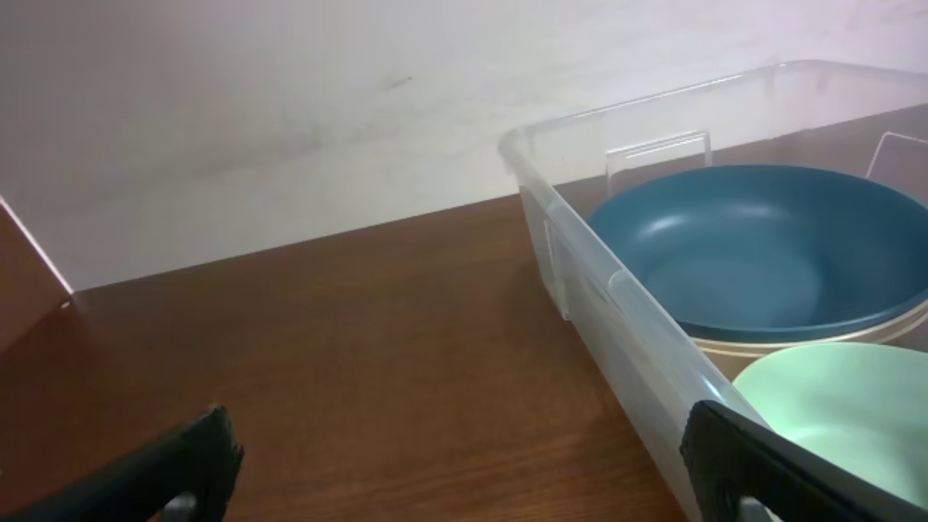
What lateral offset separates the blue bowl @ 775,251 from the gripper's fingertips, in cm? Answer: right 23.4 centimeters
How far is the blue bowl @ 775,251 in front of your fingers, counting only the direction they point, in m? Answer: 0.251 meters
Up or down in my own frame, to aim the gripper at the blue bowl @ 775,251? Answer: down
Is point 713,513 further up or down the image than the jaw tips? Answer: down
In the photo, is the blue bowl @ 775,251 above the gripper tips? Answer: yes
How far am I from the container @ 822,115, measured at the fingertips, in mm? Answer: 443 millimeters
